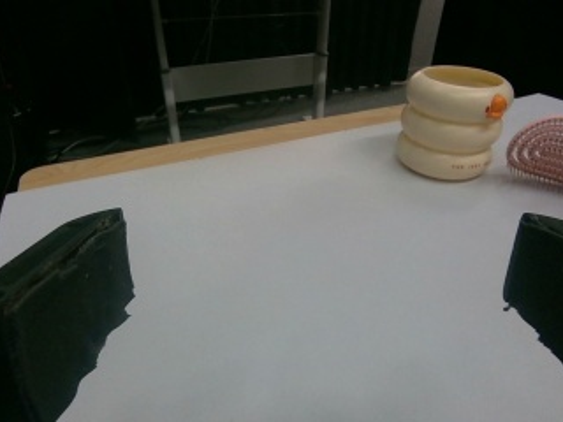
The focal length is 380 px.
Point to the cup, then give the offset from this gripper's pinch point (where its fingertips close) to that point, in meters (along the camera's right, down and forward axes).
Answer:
(456, 123), offset (0.160, -0.091, 0.257)

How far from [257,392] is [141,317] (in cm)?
9.4

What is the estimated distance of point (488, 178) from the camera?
41.5cm

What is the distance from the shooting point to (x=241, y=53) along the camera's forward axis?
1.952 metres

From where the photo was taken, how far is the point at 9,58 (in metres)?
1.580

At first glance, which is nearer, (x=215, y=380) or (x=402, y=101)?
(x=215, y=380)

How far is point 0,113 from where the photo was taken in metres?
1.237

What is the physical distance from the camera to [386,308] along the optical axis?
262 mm

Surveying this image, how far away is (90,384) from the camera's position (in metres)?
0.213

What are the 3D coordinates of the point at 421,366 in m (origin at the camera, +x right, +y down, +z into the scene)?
(0.083, 0.093, 0.226)

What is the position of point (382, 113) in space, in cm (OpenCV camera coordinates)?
(16.4, -15.9, 61.9)

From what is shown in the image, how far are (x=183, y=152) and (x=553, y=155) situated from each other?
0.412m

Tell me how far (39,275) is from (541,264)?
0.100 m

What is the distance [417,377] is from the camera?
0.220 m

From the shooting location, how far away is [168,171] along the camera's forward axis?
0.416 m

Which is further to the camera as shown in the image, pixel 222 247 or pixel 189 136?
pixel 189 136

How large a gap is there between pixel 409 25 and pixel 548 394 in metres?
2.671

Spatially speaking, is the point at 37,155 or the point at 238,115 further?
the point at 238,115
